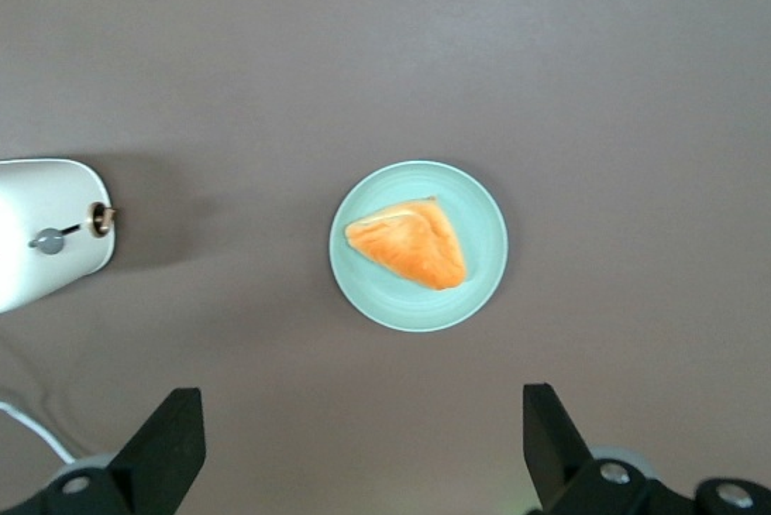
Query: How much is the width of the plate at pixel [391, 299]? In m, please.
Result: 0.201 meters
